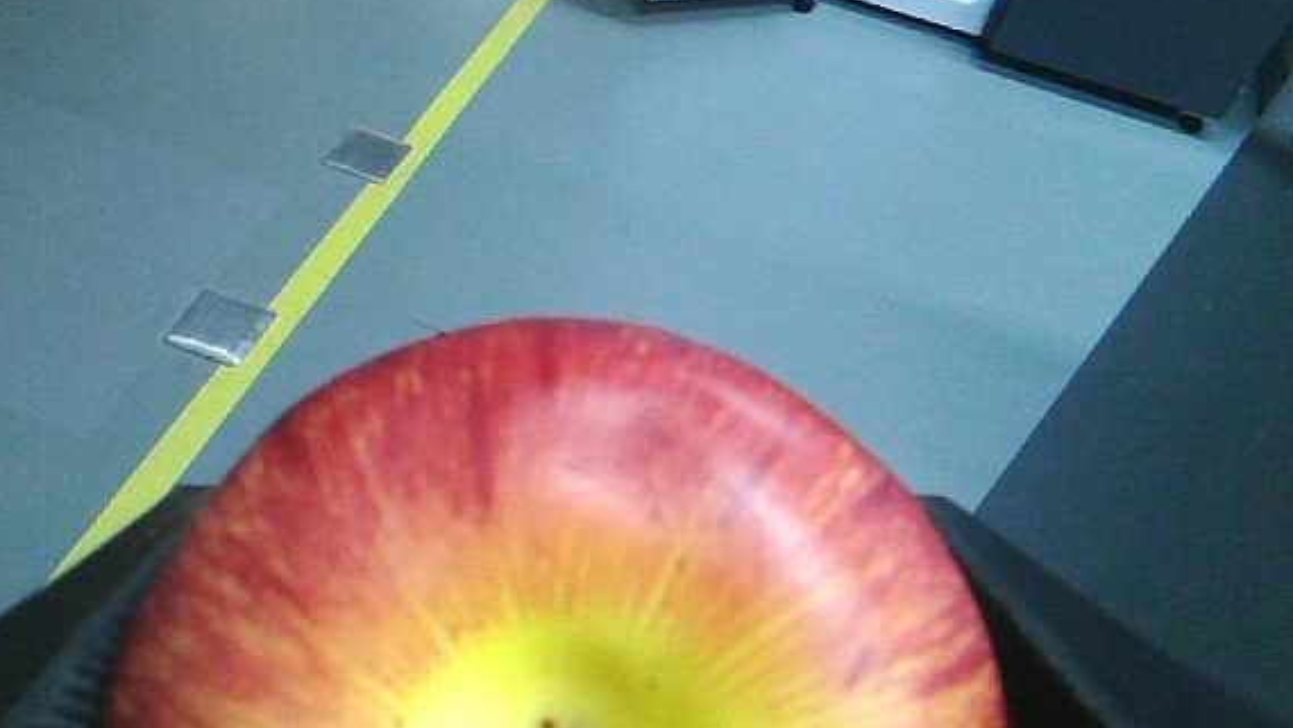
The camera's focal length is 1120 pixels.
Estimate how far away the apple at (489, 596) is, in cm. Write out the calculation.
Real span ≈ 6.7 cm
Endpoints: (146, 596), (972, 596)
Span in pixels = 972 - 146 = 826 px
Depth = focal length · real span / span in pixels = 1120 · 6.7 / 826 = 9.1 cm
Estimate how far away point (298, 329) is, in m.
1.653
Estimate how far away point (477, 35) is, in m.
2.216
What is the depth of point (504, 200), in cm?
189.1
